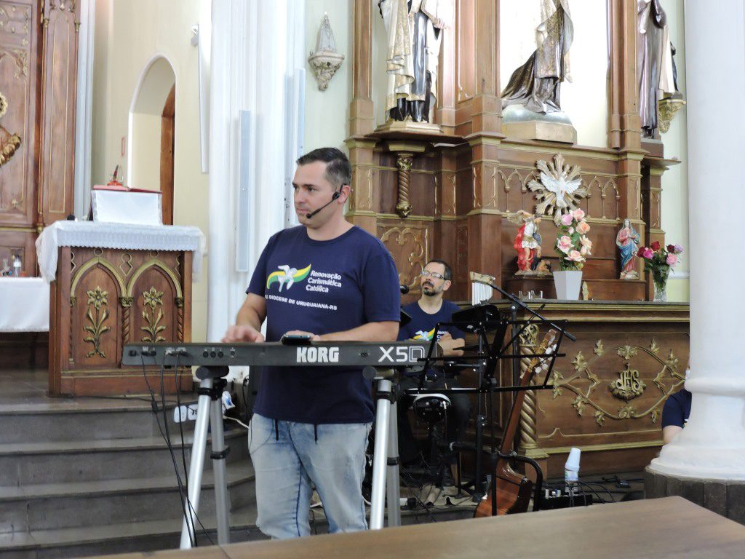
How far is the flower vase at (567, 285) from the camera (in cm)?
678.5
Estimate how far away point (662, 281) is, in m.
7.63
